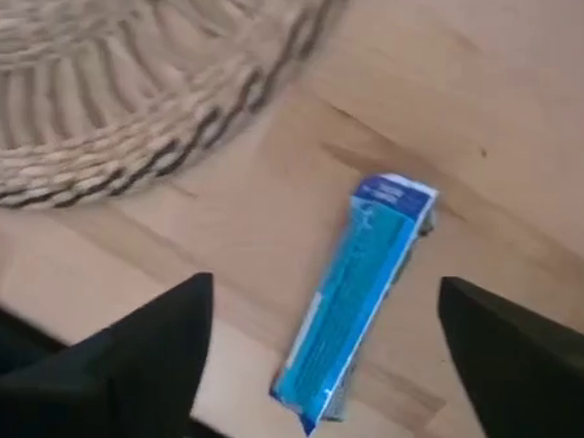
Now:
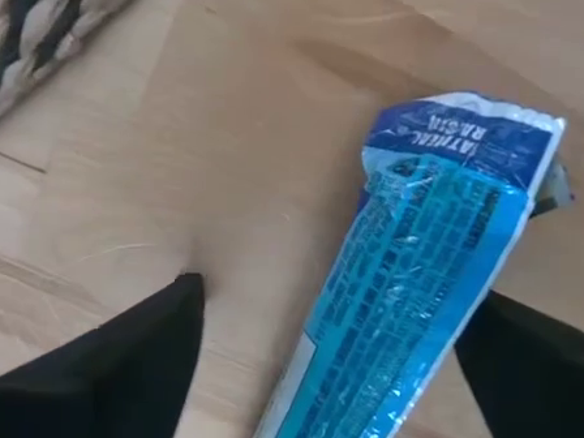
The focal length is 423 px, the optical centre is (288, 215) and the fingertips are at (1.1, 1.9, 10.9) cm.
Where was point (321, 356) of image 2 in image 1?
[324, 301]
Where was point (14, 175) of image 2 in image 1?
[181, 197]
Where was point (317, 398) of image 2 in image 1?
[321, 326]
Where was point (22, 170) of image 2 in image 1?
[185, 195]
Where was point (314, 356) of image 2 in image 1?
[321, 302]
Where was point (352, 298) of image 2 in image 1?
[341, 268]
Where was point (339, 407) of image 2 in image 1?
[331, 328]
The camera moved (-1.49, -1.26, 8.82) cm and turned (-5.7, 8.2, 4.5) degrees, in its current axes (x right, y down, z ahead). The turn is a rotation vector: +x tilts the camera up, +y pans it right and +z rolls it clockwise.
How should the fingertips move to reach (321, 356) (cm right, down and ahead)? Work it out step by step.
Match in image 1: (324, 301)
Lens distortion: small
With the camera's turn undone = (324, 301) rotated by (5.7, -8.2, -4.5) degrees = (268, 257)
Disparity in y = 257 - 356 = -99 px
Pixels from centre = 257 - 215 = 42 px
Depth = (focal length · move down - pixels from centre · move ahead) / disparity = (423 · (-1.26) - 42 · 8.82) / (-99) = (-532.98 - 370.44) / (-99) = -903.42 / (-99) = 9.1 cm
Right of the camera = (x - centre x) · depth / focal length = (321 - 288) · 9.1 / 423 = 0.7 cm
Down from the camera = (y - centre y) · depth / focal length = (356 - 215) · 9.1 / 423 = 3.0 cm
From the fingertips = (right, down, depth) - fingertips = (0.7, 3.0, 9.1) - (1.1, 1.9, 10.9) = (-0.4, 1.1, -1.8) cm
Between the fingers? yes
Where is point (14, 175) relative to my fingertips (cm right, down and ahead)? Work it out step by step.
Match in image 1: (181, 197)
Lens distortion: small
With the camera's turn undone = (181, 197) rotated by (5.7, -8.2, -4.5) degrees = (110, 164)
Disparity in x = 110 - 14 = 96 px
Pixels from centre = 110 - 288 = -178 px
Depth = (focal length · move right - pixels from centre · move ahead) / disparity = (423 · (-1.49) - (-178) · 8.82) / 96 = (-630.27 - (-1569.96)) / 96 = 939.69 / 96 = 9.8 cm
Right of the camera = (x - centre x) · depth / focal length = (14 - 288) · 9.8 / 423 = -6.3 cm
Down from the camera = (y - centre y) · depth / focal length = (175 - 215) · 9.8 / 423 = -0.9 cm
From the fingertips = (right, down, depth) - fingertips = (-6.3, -0.9, 9.8) - (1.1, 1.9, 10.9) = (-7.4, -2.8, -1.1) cm
Between the fingers? no
